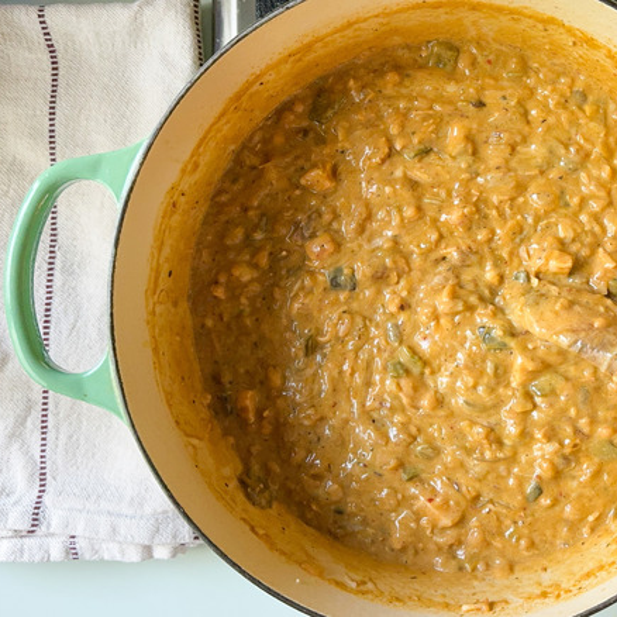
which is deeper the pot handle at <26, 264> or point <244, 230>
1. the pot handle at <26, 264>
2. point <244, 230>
2.
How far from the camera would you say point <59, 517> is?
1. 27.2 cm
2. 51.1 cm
2.
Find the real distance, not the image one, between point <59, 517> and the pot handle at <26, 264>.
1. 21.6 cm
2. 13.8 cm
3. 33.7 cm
2.
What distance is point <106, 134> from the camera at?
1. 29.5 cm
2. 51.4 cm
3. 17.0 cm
2.
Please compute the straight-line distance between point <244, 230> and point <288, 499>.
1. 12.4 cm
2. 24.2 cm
1.
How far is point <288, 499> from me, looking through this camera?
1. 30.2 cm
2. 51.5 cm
2.
